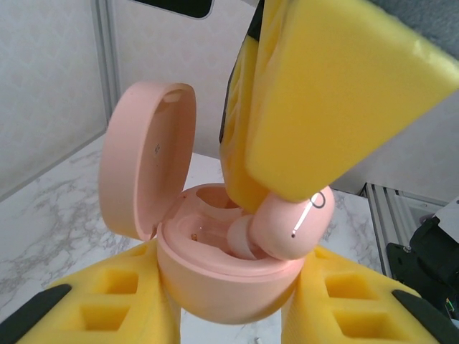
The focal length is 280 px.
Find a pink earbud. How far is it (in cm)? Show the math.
Pixel: (284, 228)
Endpoints: (277, 196), (285, 259)
Size in the image = sqrt((285 - 277)**2 + (259 - 196)**2) = 64 px
Actual size ~ 1.4 cm
Depth = focal length * actual size / size in the image = 280 * 1.4 / 64 = 6.1 cm
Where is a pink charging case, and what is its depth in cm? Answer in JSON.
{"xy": [224, 288], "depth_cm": 5.8}
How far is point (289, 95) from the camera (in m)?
0.05
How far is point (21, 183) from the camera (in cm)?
58.4
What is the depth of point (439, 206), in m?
0.70
